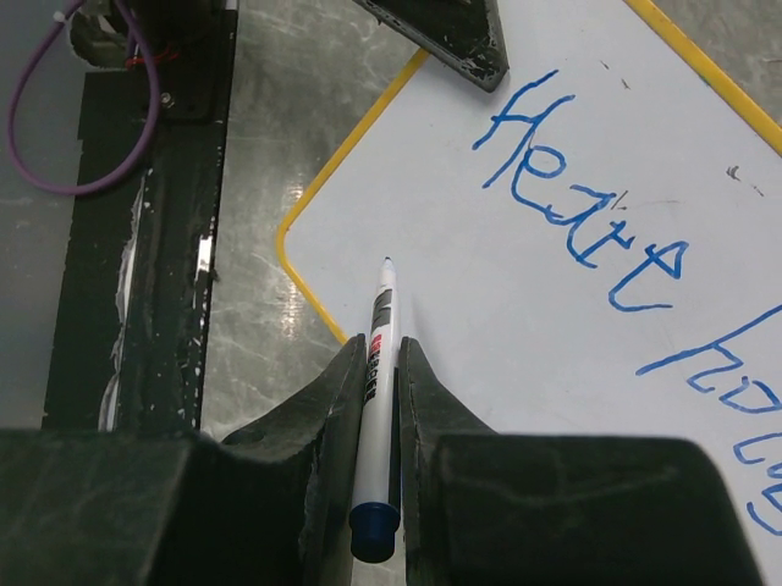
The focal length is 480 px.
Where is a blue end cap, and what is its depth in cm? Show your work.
Location: (373, 519)
Endpoints: (375, 503), (375, 563)
Apparent span = 563 - 503 = 60 px
True span ≈ 1.1 cm
Depth = focal length × true span / apparent span = 480 × 1.1 / 60 = 8.8 cm
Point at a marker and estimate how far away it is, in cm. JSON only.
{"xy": [375, 485], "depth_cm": 9.7}
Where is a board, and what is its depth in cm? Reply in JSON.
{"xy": [577, 220], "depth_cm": 21.8}
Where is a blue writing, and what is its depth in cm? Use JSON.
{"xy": [655, 255], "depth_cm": 20.8}
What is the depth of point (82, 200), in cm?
39.7
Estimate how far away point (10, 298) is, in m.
0.38
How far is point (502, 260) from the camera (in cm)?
23.7
